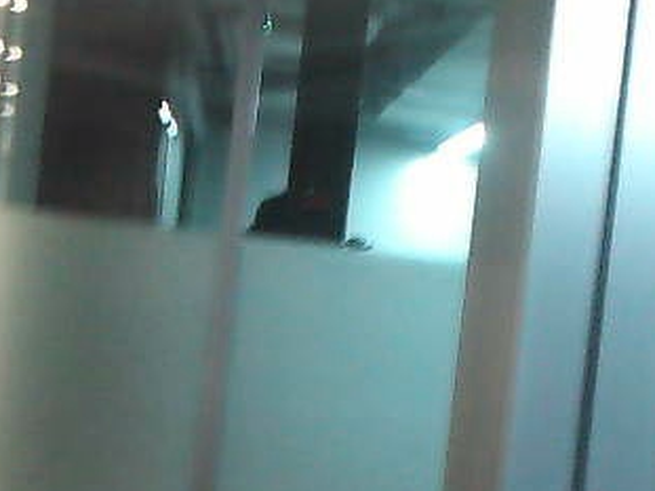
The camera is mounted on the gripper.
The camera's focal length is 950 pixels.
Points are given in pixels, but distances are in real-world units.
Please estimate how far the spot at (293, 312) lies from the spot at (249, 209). about 27 cm
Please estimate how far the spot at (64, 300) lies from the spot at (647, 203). about 211 cm
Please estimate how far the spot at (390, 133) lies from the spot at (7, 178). about 100 cm
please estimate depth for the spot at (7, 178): about 256 cm
